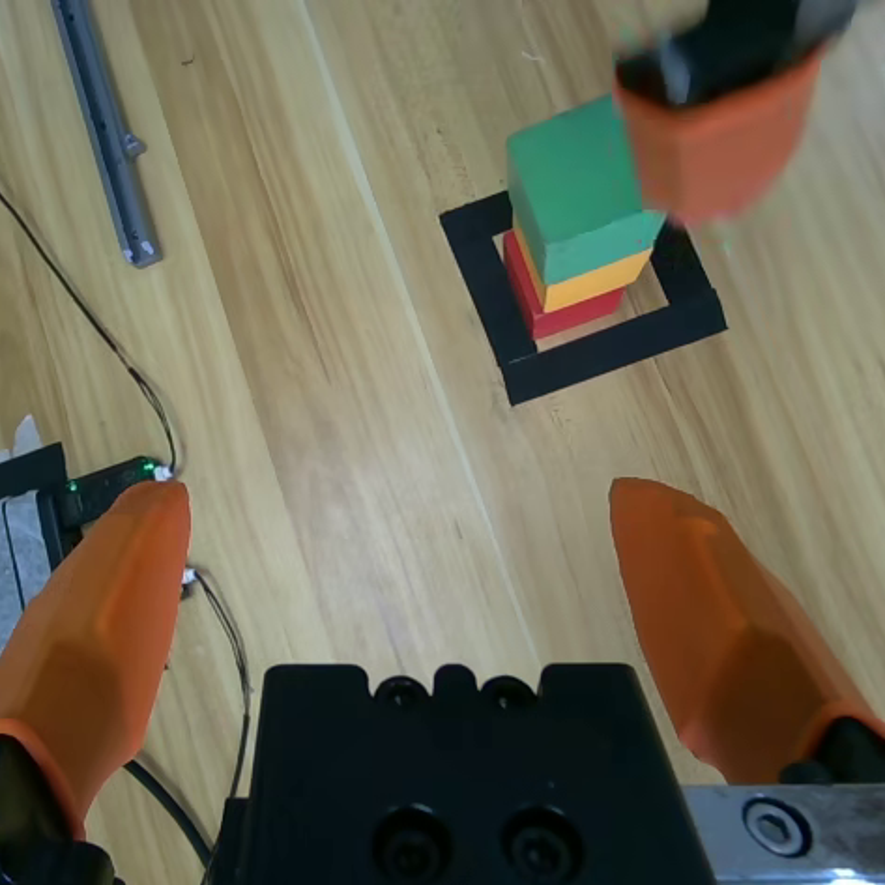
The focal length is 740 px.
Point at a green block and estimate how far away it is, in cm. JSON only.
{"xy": [573, 182], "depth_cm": 22.9}
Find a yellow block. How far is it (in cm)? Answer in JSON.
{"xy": [582, 289], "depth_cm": 28.2}
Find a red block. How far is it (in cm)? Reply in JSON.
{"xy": [545, 322], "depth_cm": 32.2}
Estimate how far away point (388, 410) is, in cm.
35.6
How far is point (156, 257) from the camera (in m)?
0.381
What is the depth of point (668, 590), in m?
0.121
